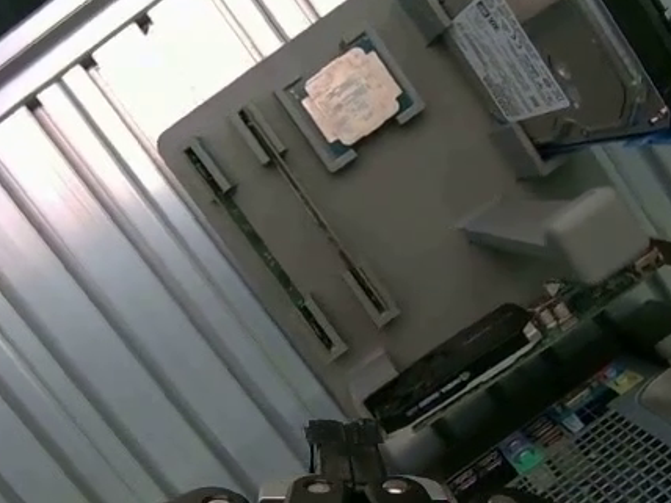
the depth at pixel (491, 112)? 351 mm
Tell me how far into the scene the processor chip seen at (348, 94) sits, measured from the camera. 340 mm
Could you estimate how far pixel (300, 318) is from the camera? 337 mm
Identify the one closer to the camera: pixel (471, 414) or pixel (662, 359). pixel (662, 359)
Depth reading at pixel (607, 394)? 347 mm
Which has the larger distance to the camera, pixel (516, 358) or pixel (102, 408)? pixel (102, 408)
